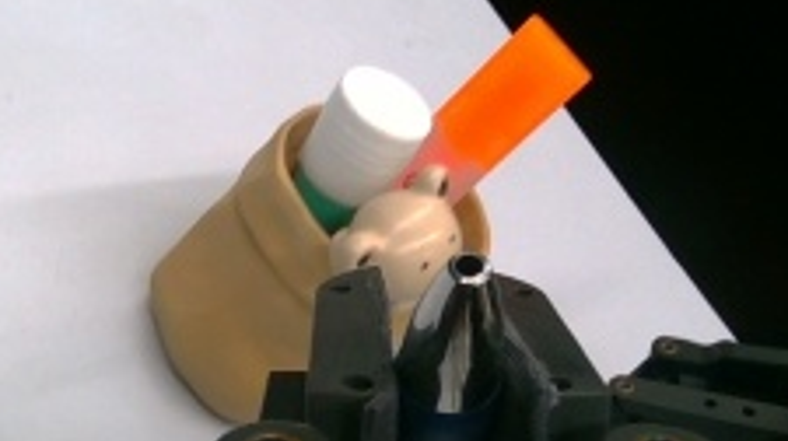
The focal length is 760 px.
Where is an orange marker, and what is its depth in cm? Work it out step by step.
Location: (534, 75)
Endpoints: (458, 91), (513, 145)
Size in pixels = √((513 − 458)² + (145 − 91)²) = 77 px
Actual size ≈ 2.2 cm
Distance from the camera = focal length × actual size / size in pixels = 760 × 2.2 / 77 = 21.7 cm
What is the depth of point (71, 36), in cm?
28.5
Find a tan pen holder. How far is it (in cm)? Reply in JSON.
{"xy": [239, 274], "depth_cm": 20.7}
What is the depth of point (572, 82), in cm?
21.1
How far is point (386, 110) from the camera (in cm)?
18.5
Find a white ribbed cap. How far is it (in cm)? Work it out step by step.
Location: (372, 124)
Endpoints: (325, 195), (400, 81)
Size in pixels = √((400 − 325)² + (195 − 81)²) = 136 px
Actual size ≈ 3.4 cm
Distance from the camera = focal length × actual size / size in pixels = 760 × 3.4 / 136 = 19.0 cm
